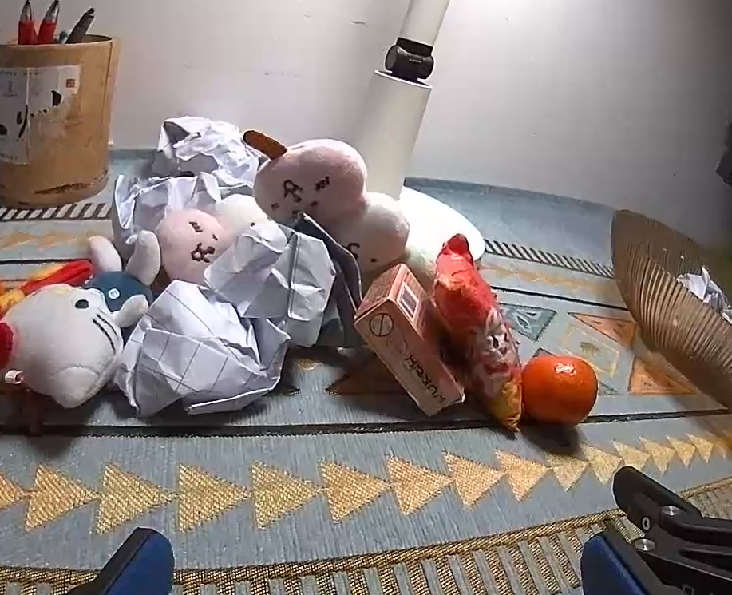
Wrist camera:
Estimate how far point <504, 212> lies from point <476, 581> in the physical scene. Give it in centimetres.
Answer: roughly 40.8 cm
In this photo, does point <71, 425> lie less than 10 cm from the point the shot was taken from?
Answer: no
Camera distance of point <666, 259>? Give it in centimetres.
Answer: The depth is 42.1 cm.
